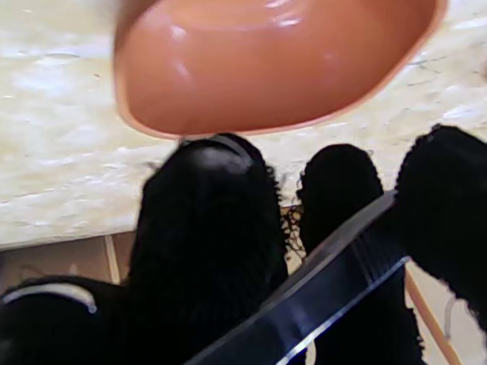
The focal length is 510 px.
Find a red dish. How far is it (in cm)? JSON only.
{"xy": [274, 25], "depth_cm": 18.1}
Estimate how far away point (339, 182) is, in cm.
10.8
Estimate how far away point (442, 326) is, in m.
0.506
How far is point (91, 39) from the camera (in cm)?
17.8
